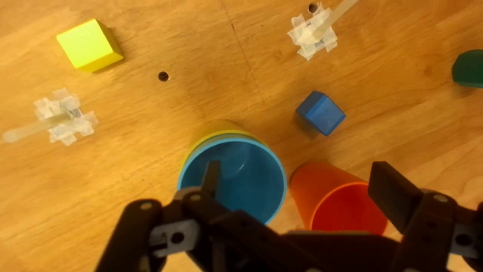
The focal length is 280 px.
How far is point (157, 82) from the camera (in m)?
0.265
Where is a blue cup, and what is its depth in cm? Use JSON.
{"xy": [252, 182], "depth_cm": 25.3}
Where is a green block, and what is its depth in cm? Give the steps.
Location: (468, 63)
Endpoints: (467, 51), (467, 86)
Span in the image = 86 - 51 = 35 px
True span ≈ 3.8 cm
Distance = focal length * true span / span in the image = 280 * 3.8 / 35 = 30.4 cm
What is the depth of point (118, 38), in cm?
25.0
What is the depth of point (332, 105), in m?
0.269
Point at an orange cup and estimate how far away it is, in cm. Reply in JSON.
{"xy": [337, 208], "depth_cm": 31.0}
